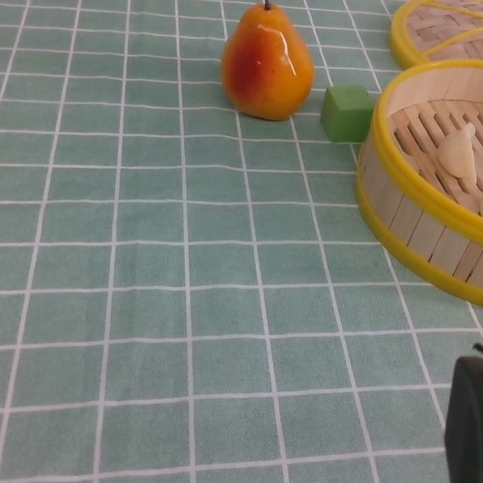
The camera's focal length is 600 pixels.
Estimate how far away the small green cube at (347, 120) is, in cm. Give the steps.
Physical span ≈ 4.7 cm
Edges: (347, 86), (347, 141)
Apparent span = 141 - 86 = 55 px
Depth = focal length × physical span / apparent span = 600 × 4.7 / 55 = 51.3 cm
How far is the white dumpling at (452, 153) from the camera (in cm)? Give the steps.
Physical span ≈ 2.5 cm
Edges: (438, 154), (473, 153)
Apparent span = √((473 - 438)² + (154 - 153)²) = 35 px
Depth = focal length × physical span / apparent span = 600 × 2.5 / 35 = 42.9 cm
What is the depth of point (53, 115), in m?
0.493
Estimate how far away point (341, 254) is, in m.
0.430
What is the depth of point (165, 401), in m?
0.334
